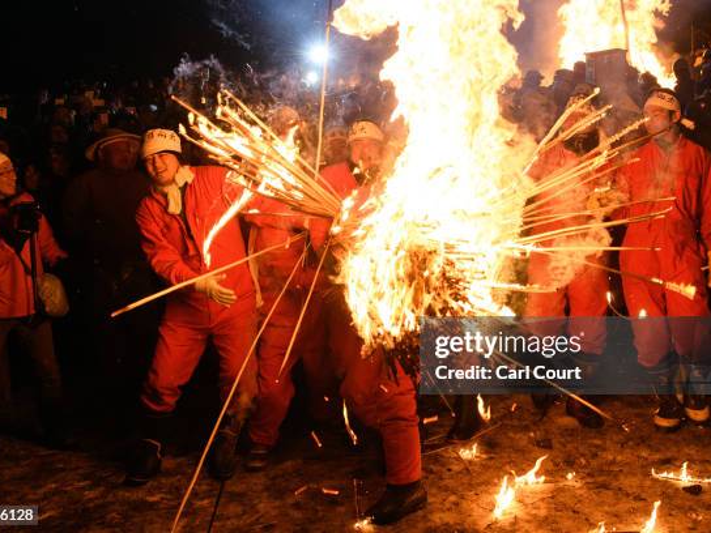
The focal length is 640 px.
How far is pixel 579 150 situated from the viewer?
606 cm

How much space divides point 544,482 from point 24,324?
4.32 m

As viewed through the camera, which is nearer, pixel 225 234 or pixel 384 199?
pixel 384 199

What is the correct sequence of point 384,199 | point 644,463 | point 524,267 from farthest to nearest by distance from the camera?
point 524,267 > point 644,463 > point 384,199

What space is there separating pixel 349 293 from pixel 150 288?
9.55 feet

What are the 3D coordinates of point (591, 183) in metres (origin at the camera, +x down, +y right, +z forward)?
(-0.76, 2.16, 5.89)

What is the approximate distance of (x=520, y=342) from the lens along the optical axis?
20.8ft

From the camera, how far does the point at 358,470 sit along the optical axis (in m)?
4.82

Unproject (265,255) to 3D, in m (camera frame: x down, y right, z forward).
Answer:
(-0.09, -0.75, 5.34)

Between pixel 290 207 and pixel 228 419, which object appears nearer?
pixel 290 207

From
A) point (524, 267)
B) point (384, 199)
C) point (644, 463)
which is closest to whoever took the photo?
point (384, 199)

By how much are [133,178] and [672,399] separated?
17.2 feet

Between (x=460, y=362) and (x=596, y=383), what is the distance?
142cm

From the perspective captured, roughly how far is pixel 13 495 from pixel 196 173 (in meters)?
2.71

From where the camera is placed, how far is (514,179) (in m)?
5.03

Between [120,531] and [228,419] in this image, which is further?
[228,419]

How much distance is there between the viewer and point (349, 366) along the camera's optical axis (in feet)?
14.5

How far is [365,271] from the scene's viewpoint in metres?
3.66

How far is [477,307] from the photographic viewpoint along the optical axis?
3.81 m

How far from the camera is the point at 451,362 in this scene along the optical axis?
577 centimetres

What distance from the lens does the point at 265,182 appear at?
12.6ft

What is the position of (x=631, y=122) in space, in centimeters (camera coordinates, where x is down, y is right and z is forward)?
(-146, 279, 650)

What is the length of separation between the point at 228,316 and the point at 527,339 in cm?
298
